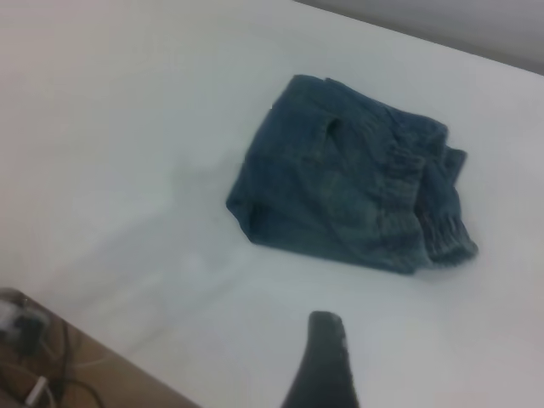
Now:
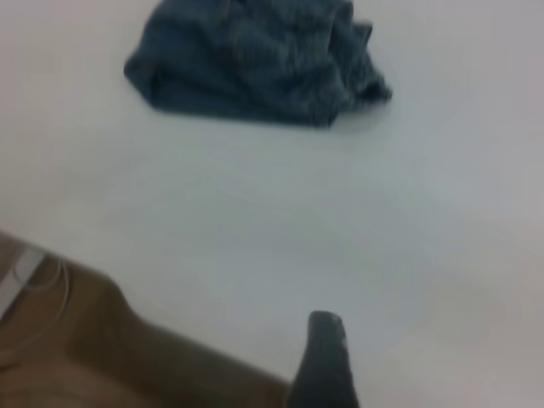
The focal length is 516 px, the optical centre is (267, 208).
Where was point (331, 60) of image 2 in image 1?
[416, 228]
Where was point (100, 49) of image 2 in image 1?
[206, 175]
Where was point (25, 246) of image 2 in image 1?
[145, 376]
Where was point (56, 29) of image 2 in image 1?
[168, 150]
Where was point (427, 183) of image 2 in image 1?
[508, 346]
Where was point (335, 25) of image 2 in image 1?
[424, 170]
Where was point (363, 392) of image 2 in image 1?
out of view
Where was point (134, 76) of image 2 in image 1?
[235, 211]
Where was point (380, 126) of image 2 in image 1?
[464, 276]
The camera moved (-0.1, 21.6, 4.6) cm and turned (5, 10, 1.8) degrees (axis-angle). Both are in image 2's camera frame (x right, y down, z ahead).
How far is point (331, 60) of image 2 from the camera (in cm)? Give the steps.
Same point in image 1: (416, 228)
Lens distortion: small
With the camera's turn undone = (416, 228) rotated by (-5, -10, -1.8) degrees = (324, 269)
Parallax in y = 269 - 60 = 209 px
Pixels from centre = 269 - 208 = 61 px
Depth = (focal length * move down - pixels from centre * move ahead) / parallax = (516 * 21.6 - 61 * 4.6) / 209 = (11145.6 - 280.6) / 209 = 10865 / 209 = 52.0 cm
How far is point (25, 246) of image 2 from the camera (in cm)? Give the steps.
Same point in image 1: (145, 376)
Lens distortion: small
With the camera's turn undone = (145, 376) rotated by (-5, -10, -1.8) degrees = (45, 445)
Parallax in y = 445 - 246 = 199 px
Pixels from centre = 445 - 208 = 237 px
Depth = (focal length * move down - pixels from centre * move ahead) / parallax = (516 * 21.6 - 237 * 4.6) / 199 = (11145.6 - 1090.2) / 199 = 10055.4 / 199 = 50.5 cm
